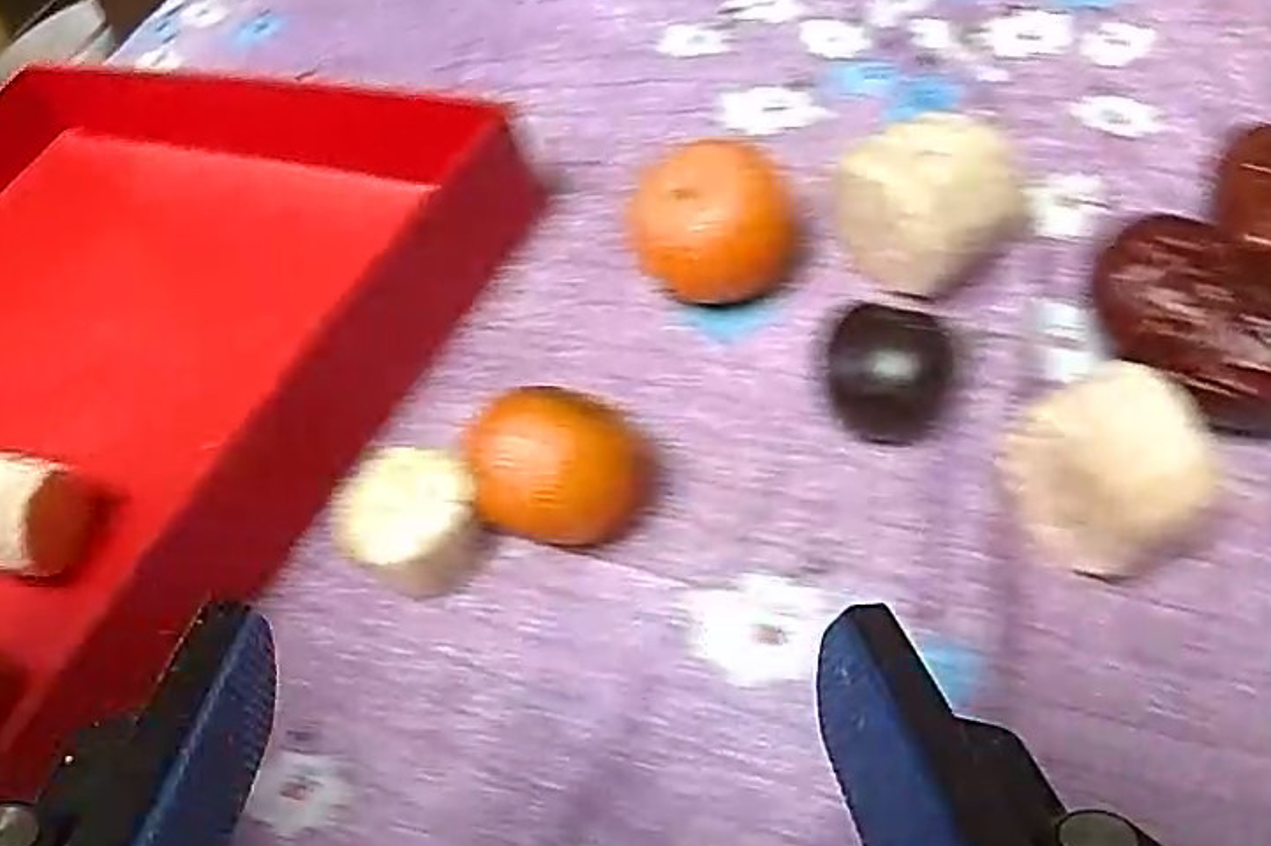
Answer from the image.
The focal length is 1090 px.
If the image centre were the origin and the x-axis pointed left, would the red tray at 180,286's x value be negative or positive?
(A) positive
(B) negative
A
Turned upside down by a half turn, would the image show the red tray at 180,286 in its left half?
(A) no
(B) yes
A
